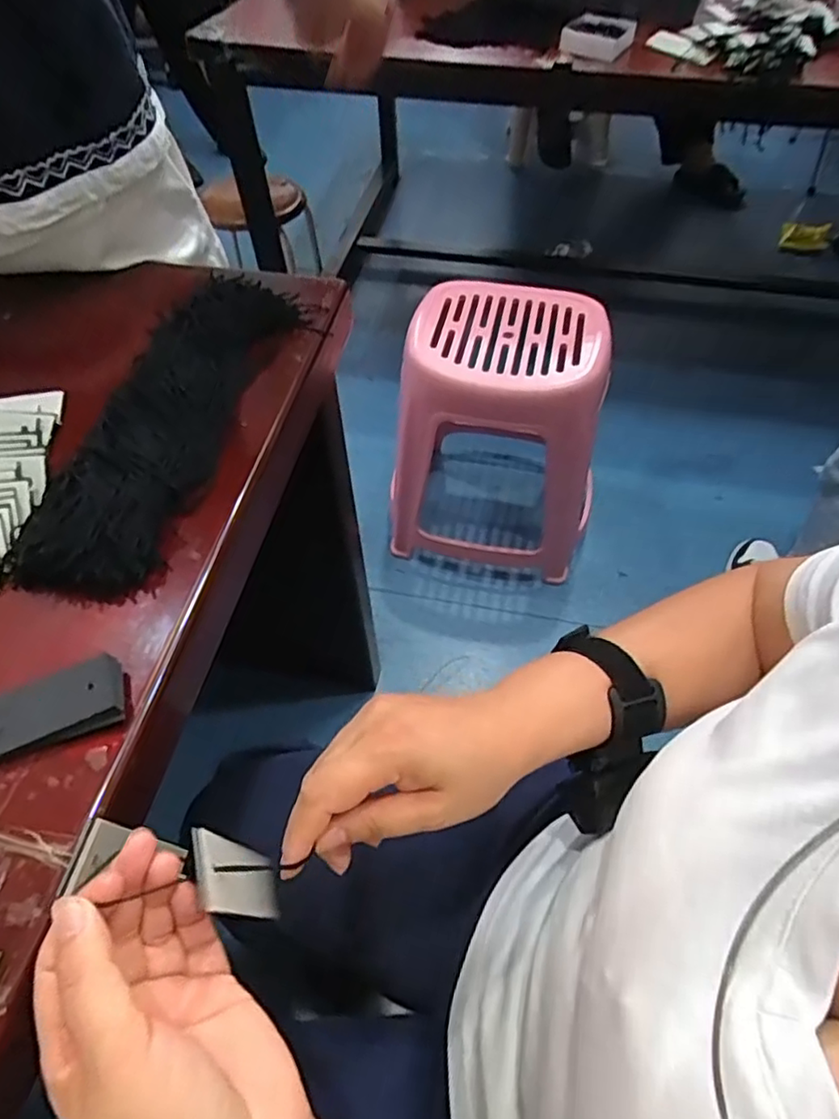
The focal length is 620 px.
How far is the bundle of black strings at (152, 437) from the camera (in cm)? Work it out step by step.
Edges: (253, 280), (60, 596)
Actual size ~ 26.1 cm
Size in pixels = sqrt((253 - 60)**2 + (596 - 280)**2) = 370 px
Distance = focal length * actual size / size in pixels = 620 * 26.1 / 370 = 43.7 cm
